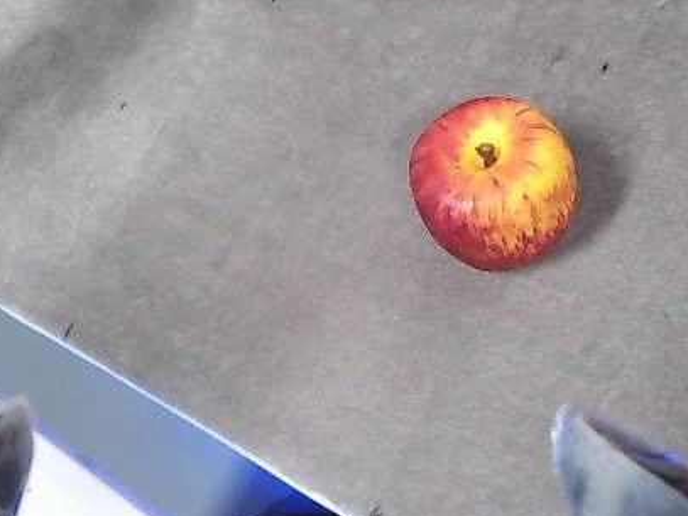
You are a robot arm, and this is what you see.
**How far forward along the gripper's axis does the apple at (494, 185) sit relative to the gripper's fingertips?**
~0.191 meters

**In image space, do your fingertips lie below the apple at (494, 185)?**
yes

